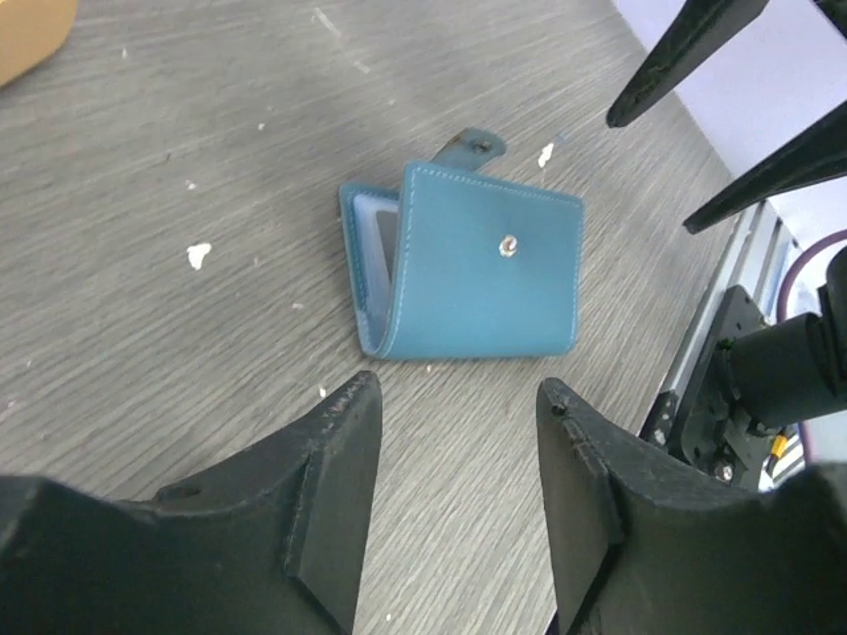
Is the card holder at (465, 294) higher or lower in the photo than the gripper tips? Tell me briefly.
The card holder at (465, 294) is higher in the photo.
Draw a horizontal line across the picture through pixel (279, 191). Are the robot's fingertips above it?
No.
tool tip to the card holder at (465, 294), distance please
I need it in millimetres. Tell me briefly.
I'd put it at 76 mm.
